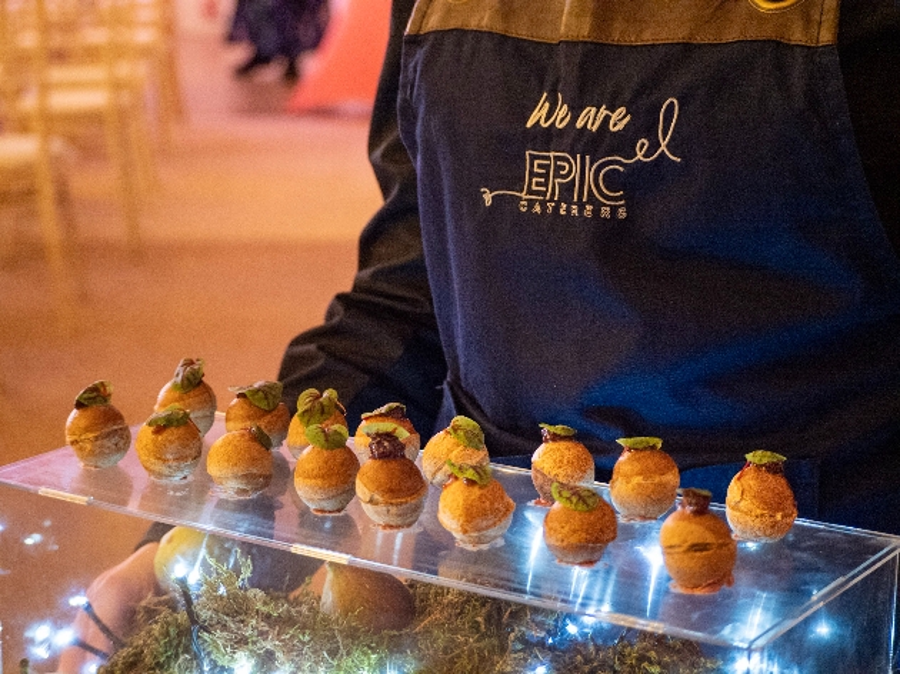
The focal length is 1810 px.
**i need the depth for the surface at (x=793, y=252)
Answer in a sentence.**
The z-distance from the camera to the surface at (x=793, y=252) is 1066 millimetres.

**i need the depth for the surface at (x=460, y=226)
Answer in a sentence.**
The z-distance from the camera to the surface at (x=460, y=226) is 1167 millimetres.

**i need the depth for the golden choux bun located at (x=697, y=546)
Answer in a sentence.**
The z-distance from the camera to the golden choux bun located at (x=697, y=546) is 869 millimetres.

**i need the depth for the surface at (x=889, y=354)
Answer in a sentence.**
The z-distance from the camera to the surface at (x=889, y=354) is 1076 millimetres.

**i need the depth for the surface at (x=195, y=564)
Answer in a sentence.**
The z-distance from the camera to the surface at (x=195, y=564) is 1003 millimetres.

